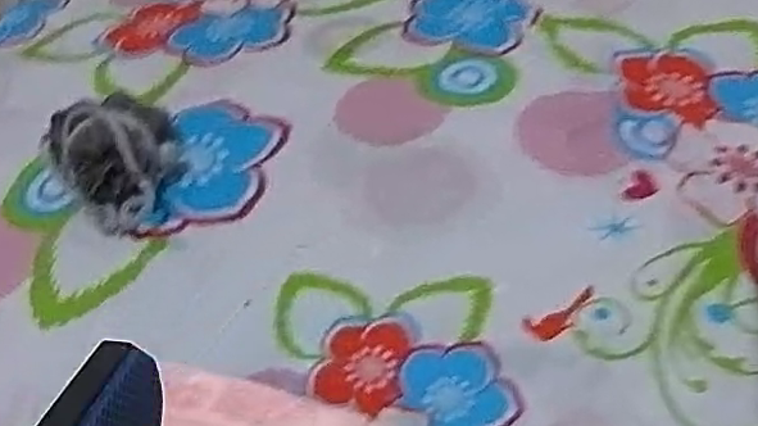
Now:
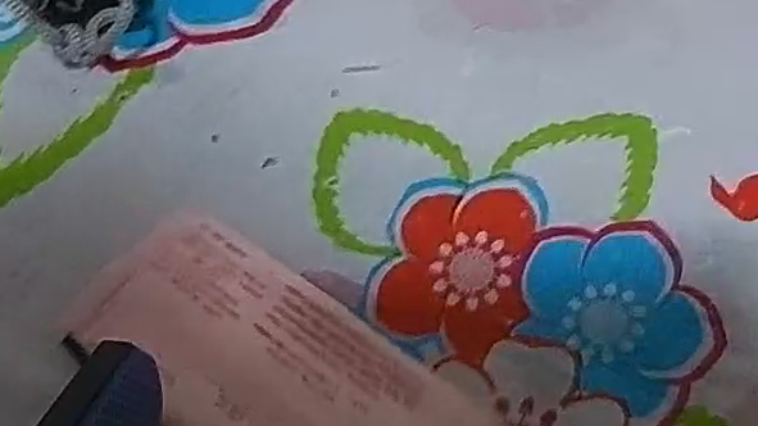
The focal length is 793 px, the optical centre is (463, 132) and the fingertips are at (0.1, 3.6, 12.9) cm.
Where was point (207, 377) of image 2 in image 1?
out of view
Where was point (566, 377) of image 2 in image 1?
out of view
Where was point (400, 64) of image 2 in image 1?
[331, 244]
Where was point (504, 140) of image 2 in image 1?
[395, 293]
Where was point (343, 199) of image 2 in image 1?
[292, 327]
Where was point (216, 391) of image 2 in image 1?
out of view
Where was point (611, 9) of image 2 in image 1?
[472, 208]
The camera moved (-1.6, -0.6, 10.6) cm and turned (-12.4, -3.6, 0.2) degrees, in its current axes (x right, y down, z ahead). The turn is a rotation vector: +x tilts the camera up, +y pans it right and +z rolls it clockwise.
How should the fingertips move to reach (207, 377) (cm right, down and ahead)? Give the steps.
Match in image 1: out of view, so can't triangulate
Depth ~ 13.2 cm
Right of the camera ~ -4.6 cm
Down from the camera ~ 4.4 cm
From the fingertips = (right, down, depth) - fingertips = (-4.6, 4.4, 13.2) - (0.1, 3.6, 12.9) = (-4.7, 0.8, 0.3) cm
Between the fingers? maybe
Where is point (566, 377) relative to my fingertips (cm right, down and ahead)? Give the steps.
Match in image 1: out of view, so can't triangulate
Depth ~ 13.8 cm
Right of the camera ~ 1.9 cm
Down from the camera ~ 4.5 cm
From the fingertips = (right, down, depth) - fingertips = (1.9, 4.5, 13.8) - (0.1, 3.6, 12.9) = (1.8, 0.9, 0.9) cm
Between the fingers? maybe
